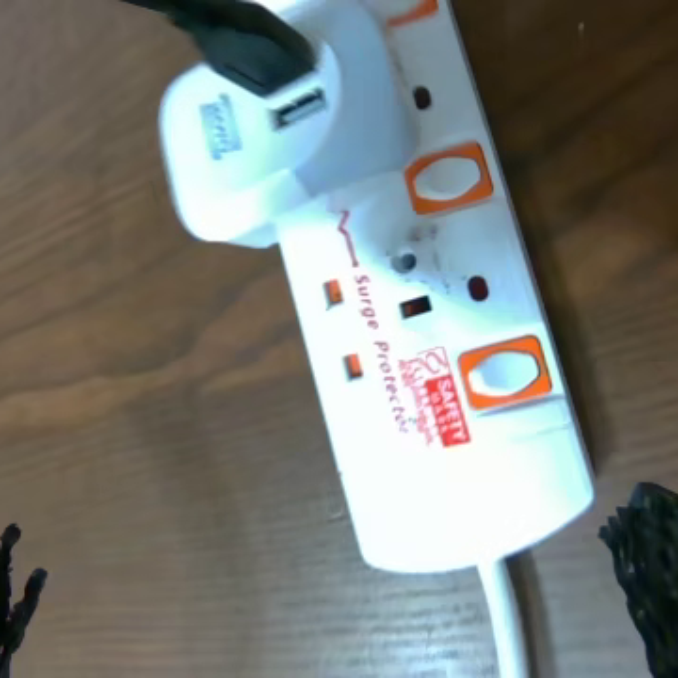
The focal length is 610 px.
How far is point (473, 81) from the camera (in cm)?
16.7
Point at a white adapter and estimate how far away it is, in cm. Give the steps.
Position in the image: (260, 151)
Edge pixels: (172, 188), (390, 61)
Apparent size = √((390 − 172)² + (188 − 61)²) = 252 px
True size ≈ 6.5 cm
Depth = focal length × true size ÷ apparent size = 610 × 6.5 ÷ 252 = 15.7 cm
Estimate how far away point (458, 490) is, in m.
0.160
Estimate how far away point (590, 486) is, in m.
0.159
